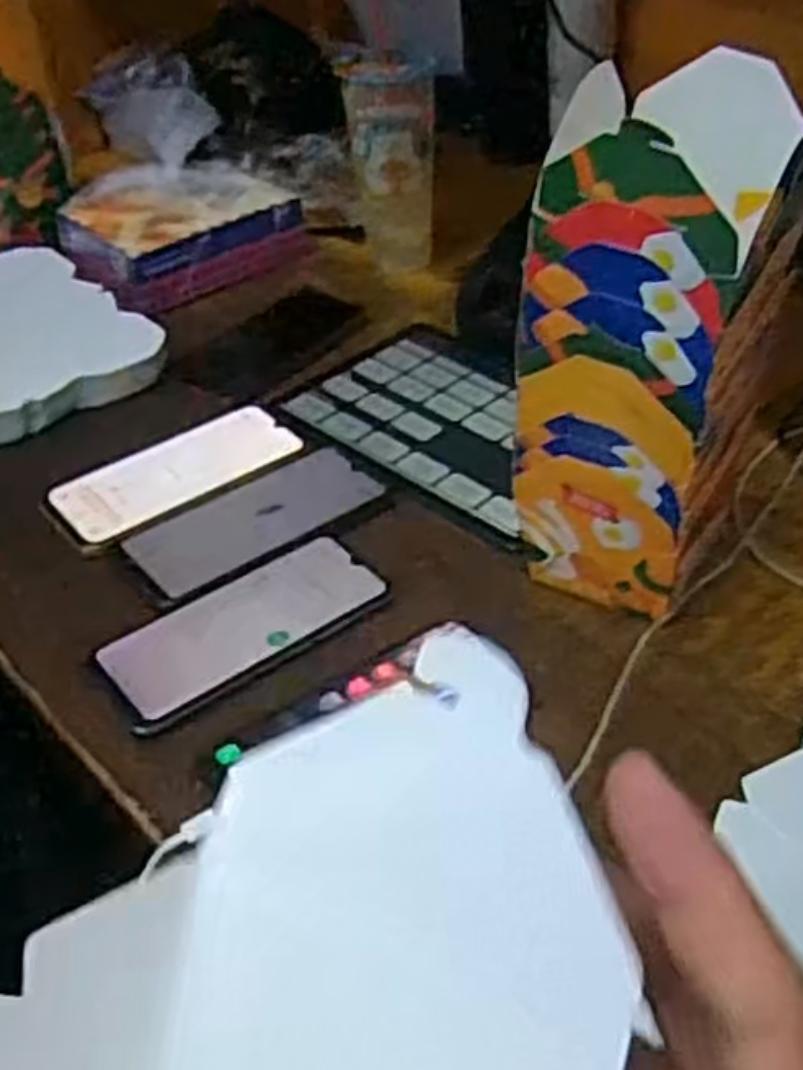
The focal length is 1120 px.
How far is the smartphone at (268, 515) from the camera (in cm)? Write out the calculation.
Edge pixels: (145, 574), (364, 473)
Real size across the line of sight: about 15.5 cm
Size in the image = sqrt((364 - 145)^2 + (574 - 473)^2) = 241 px
Distance = focal length * real size / size in the image = 1120 * 15.5 / 241 = 72.0 cm
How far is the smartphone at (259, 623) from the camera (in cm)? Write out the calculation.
Edge pixels: (121, 697), (357, 561)
Real size across the line of sight: about 15.7 cm
Size in the image = sqrt((357 - 121)^2 + (697 - 561)^2) = 272 px
Distance = focal length * real size / size in the image = 1120 * 15.7 / 272 = 64.6 cm
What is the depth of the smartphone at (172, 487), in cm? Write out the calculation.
Edge pixels: (58, 525), (286, 427)
Real size across the line of sight: about 16.9 cm
Size in the image = sqrt((286 - 58)^2 + (525 - 427)^2) = 248 px
Distance = focal length * real size / size in the image = 1120 * 16.9 / 248 = 76.3 cm
